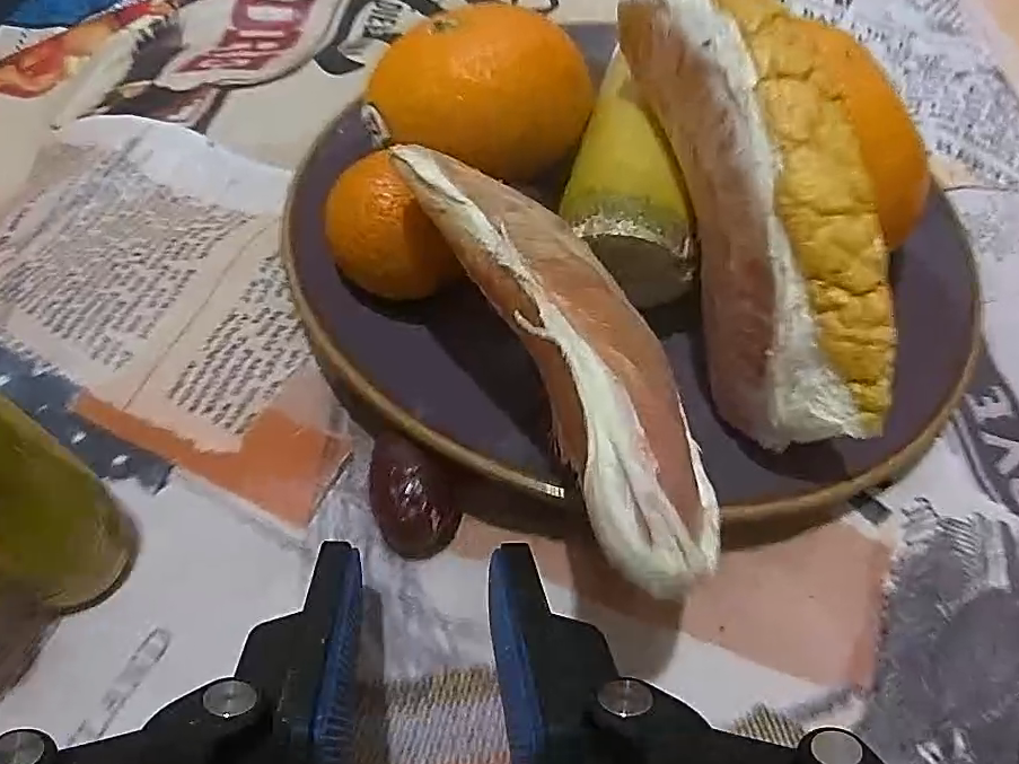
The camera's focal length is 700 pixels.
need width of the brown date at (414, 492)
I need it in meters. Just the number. 0.017
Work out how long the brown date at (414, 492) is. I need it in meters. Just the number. 0.025
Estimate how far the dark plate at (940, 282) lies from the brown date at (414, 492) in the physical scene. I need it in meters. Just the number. 0.149
